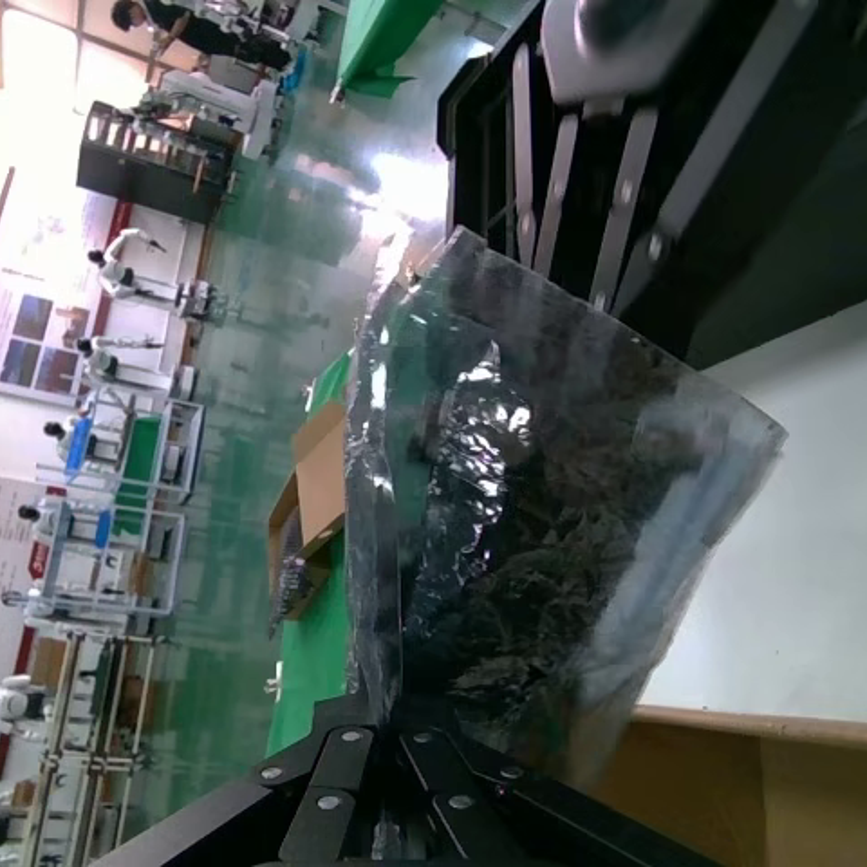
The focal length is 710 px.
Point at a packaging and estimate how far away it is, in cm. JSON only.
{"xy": [309, 501], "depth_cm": 123.2}
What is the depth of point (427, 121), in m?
3.149
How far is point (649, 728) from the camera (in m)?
0.404
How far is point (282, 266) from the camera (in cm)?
519.2
